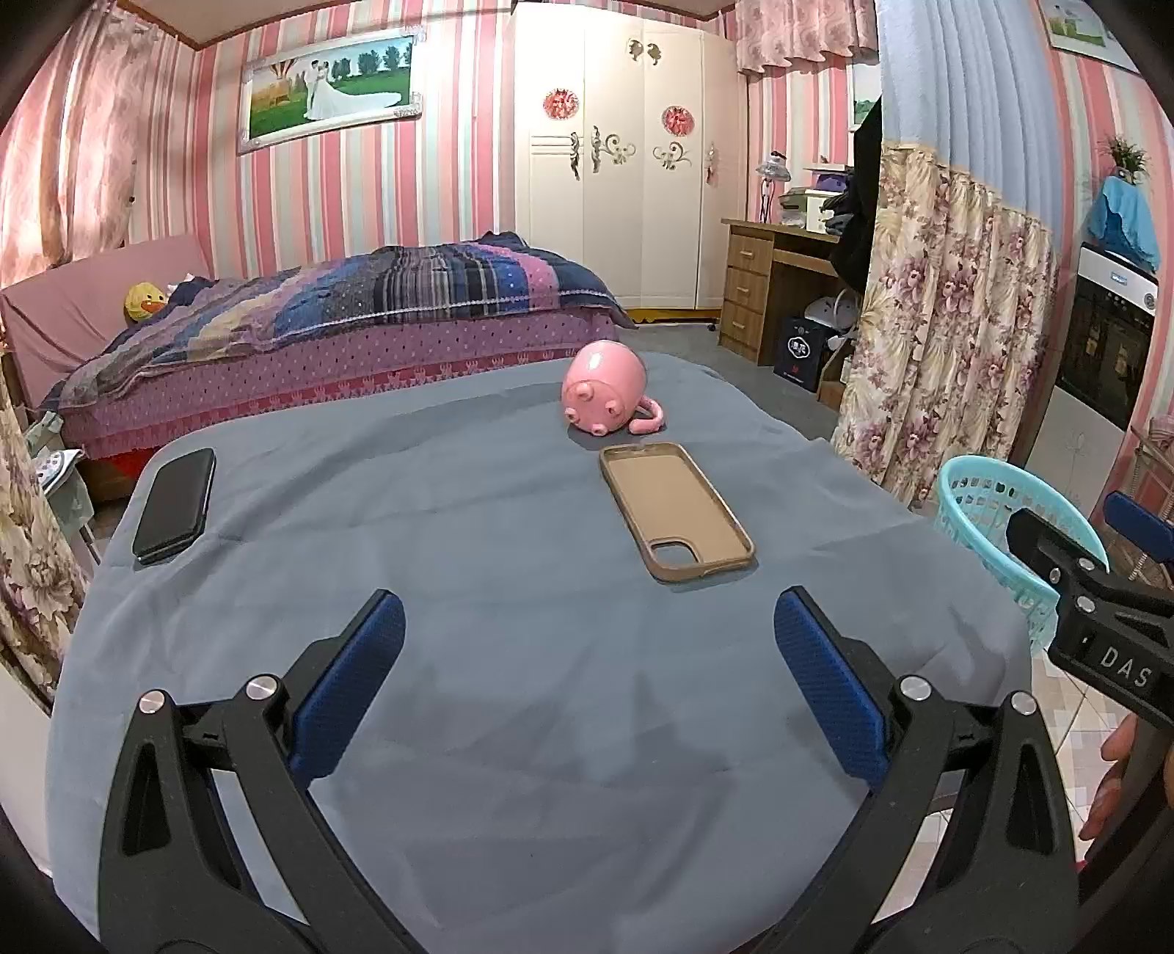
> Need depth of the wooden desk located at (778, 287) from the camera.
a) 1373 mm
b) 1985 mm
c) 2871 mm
b) 1985 mm
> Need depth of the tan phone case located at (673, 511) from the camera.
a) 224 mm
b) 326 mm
b) 326 mm
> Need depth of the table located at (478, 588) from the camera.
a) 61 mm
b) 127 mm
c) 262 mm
c) 262 mm
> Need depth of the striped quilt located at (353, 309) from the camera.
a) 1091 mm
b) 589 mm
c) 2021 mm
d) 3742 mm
a) 1091 mm
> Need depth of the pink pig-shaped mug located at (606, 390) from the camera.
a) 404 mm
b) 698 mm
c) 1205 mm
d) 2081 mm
a) 404 mm
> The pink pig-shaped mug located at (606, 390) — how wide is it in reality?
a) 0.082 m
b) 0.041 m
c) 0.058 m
a) 0.082 m
